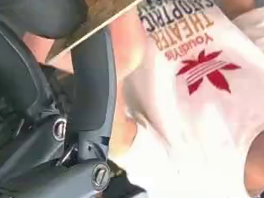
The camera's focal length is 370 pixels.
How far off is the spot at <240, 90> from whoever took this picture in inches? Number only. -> 29.7
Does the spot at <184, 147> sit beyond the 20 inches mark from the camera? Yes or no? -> yes
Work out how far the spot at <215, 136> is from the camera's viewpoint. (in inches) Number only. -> 28.6
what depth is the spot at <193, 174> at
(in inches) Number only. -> 28.5
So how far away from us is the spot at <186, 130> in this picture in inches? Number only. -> 28.9
